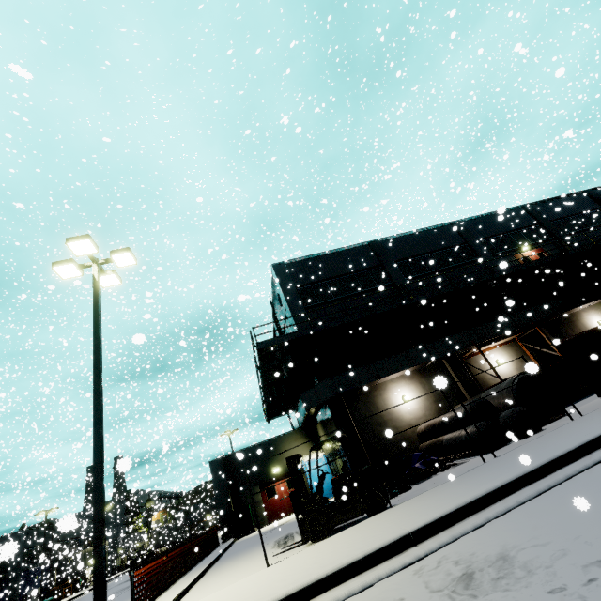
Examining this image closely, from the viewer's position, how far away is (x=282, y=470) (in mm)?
22078

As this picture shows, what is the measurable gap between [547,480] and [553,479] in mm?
130

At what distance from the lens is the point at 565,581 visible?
258 centimetres

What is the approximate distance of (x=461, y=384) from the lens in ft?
58.9

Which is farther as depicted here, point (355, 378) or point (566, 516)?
point (355, 378)

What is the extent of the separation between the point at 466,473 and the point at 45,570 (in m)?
68.8

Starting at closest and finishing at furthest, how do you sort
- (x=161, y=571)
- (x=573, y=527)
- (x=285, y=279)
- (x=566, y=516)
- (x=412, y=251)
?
(x=573, y=527)
(x=566, y=516)
(x=161, y=571)
(x=285, y=279)
(x=412, y=251)

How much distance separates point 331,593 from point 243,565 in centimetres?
668

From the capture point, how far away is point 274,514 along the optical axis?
20734mm

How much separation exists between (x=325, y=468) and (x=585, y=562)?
20.2 m

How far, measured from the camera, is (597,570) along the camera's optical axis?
256 cm

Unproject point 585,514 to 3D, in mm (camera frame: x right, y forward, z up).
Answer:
(3429, 3615, -2570)

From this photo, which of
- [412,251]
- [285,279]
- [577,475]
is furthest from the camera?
[412,251]

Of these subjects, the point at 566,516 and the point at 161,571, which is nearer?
the point at 566,516

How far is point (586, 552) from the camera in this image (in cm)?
286

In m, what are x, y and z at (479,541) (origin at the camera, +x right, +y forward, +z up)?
(2.44, 4.10, -3.29)

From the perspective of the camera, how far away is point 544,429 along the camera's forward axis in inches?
418

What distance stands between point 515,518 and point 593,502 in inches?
40.2

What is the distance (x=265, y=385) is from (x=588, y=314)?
23595 millimetres

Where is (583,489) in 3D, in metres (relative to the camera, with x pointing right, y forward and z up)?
(4.11, 4.36, -2.75)

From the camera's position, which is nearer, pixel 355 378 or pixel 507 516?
pixel 507 516

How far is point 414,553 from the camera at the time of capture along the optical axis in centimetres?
441

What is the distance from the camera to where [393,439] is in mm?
16250
